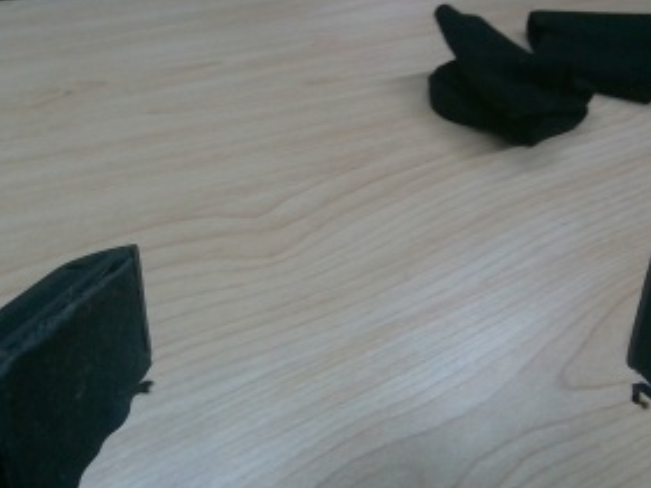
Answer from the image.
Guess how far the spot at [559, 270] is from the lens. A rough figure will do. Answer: around 19 cm
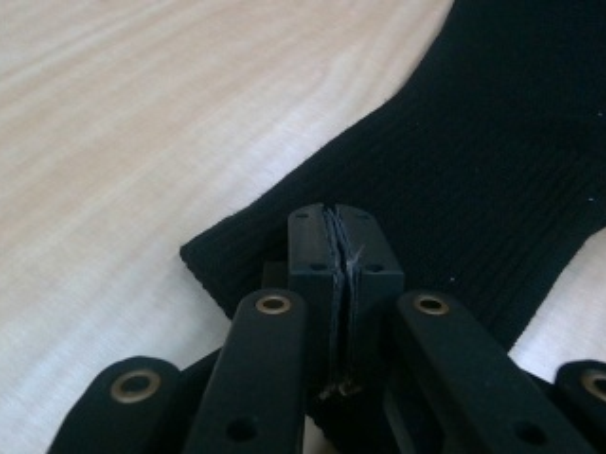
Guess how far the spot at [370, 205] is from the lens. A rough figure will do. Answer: around 11 cm
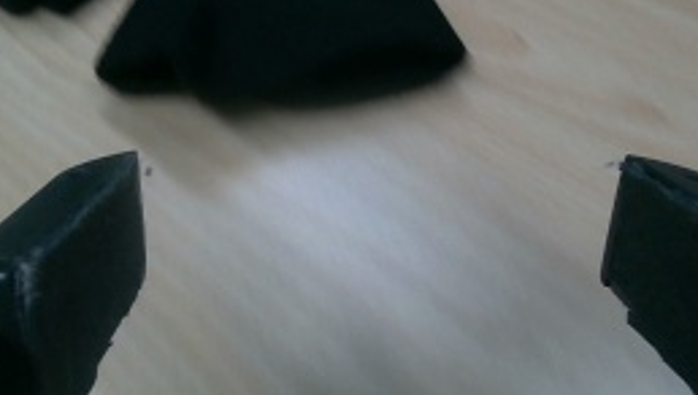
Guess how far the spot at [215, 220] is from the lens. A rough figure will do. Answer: around 17 cm
